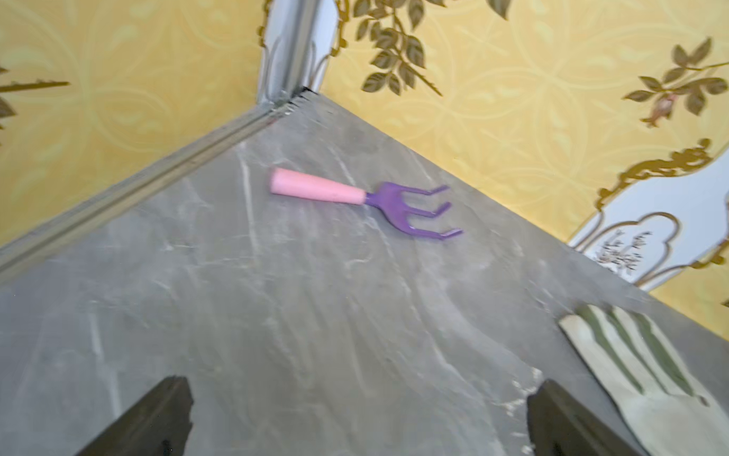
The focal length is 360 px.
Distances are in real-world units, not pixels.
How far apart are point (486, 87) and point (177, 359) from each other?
0.435m

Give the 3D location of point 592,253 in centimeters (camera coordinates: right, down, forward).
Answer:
(32.2, 3.2, 51.8)

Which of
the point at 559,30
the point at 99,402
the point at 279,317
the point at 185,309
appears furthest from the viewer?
the point at 559,30

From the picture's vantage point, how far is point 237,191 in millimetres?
348

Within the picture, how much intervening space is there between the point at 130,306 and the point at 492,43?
17.67 inches

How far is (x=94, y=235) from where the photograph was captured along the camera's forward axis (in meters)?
0.269

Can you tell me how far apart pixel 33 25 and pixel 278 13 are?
0.288m

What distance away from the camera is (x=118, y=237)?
0.902 ft

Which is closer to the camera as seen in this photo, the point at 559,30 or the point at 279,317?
the point at 279,317

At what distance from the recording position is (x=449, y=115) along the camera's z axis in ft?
1.599

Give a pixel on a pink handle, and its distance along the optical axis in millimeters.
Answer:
(355, 195), 382 millimeters

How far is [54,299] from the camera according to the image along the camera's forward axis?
9.19 inches

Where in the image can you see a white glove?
(638, 385)

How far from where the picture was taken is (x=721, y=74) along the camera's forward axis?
36.8 centimetres

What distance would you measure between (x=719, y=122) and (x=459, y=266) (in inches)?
12.48

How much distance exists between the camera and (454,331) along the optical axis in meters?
0.334

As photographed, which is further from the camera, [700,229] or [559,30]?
[700,229]

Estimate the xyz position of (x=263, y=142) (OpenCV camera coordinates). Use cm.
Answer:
(-11.9, -9.6, 40.6)

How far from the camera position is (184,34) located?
1.071ft
